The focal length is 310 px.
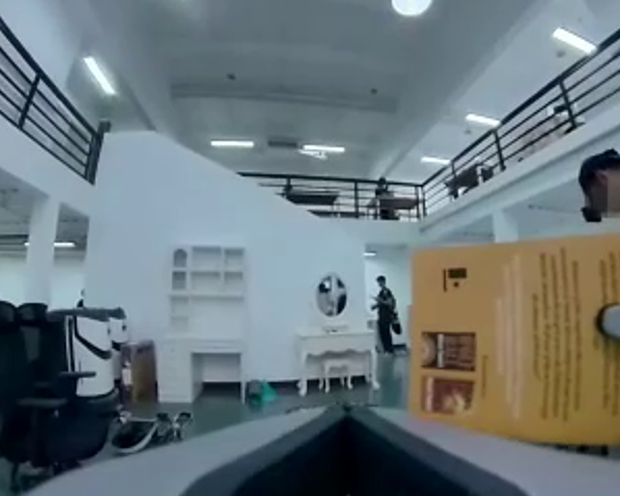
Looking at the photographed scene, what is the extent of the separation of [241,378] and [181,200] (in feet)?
7.895

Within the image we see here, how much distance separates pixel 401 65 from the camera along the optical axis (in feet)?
18.558

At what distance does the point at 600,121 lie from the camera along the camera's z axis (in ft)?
6.938

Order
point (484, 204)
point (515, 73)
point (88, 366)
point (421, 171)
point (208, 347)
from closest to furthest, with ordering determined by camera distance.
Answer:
1. point (88, 366)
2. point (208, 347)
3. point (484, 204)
4. point (515, 73)
5. point (421, 171)

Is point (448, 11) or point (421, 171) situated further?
point (421, 171)

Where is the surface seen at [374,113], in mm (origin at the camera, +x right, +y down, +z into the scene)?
(1547, -3383, 7330)

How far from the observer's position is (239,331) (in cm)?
386.6

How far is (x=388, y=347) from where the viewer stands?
5.884m

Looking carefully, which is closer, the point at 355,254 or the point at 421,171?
the point at 355,254

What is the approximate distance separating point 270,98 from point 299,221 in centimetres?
413.0

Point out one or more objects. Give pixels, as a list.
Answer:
- book [558,339]

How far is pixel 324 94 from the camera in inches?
266.85

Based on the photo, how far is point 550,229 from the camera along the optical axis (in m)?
4.980

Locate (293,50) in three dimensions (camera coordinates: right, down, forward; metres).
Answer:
(-0.391, -3.794, 5.498)

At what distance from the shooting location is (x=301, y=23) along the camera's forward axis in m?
4.847

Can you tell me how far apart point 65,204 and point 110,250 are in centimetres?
80.9

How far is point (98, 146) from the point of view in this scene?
407.0 centimetres

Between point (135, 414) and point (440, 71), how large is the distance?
22.752 ft
